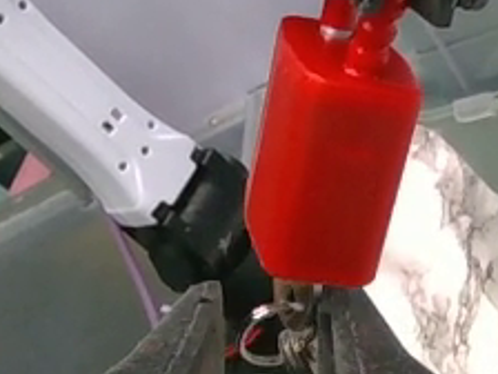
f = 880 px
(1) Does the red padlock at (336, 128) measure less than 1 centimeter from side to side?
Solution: Nope.
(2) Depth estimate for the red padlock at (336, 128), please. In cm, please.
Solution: 12.0 centimeters.
